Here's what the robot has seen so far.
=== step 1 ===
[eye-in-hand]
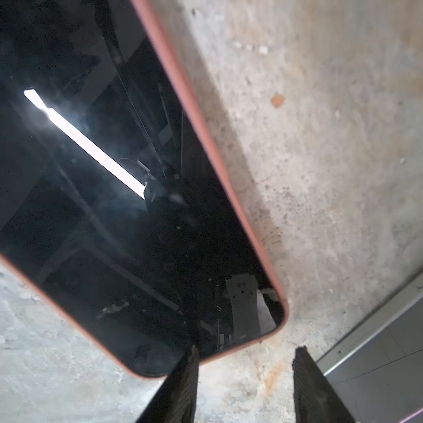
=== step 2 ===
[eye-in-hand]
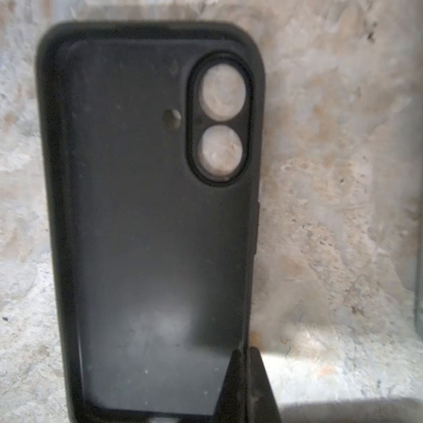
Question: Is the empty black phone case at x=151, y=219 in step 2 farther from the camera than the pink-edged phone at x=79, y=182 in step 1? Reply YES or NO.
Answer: YES.

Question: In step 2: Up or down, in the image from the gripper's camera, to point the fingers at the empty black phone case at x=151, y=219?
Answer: Up.

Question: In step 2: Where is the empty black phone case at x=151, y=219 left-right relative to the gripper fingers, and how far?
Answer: Left 3.4 centimetres.

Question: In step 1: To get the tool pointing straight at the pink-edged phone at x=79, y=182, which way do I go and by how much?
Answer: Left 4.6 centimetres, then up 6.7 centimetres.

